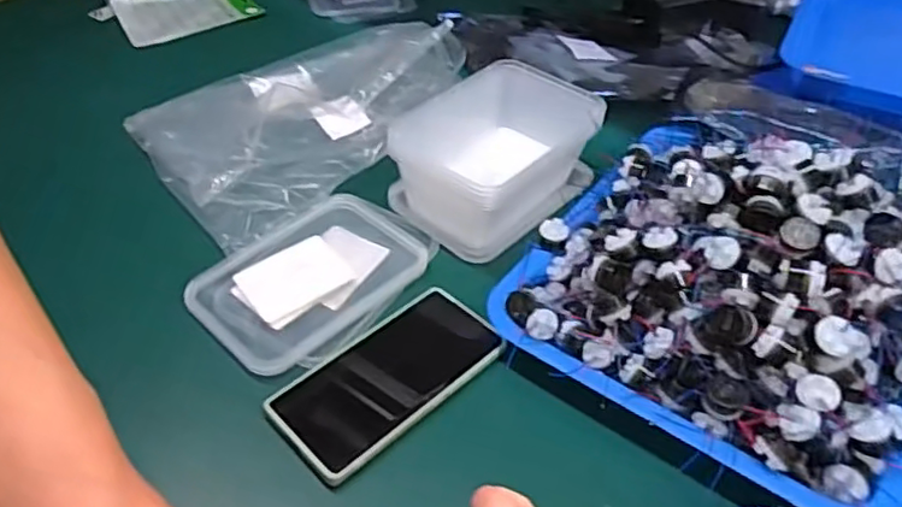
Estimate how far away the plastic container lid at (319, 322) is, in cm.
55.7
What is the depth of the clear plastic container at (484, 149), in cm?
61.1
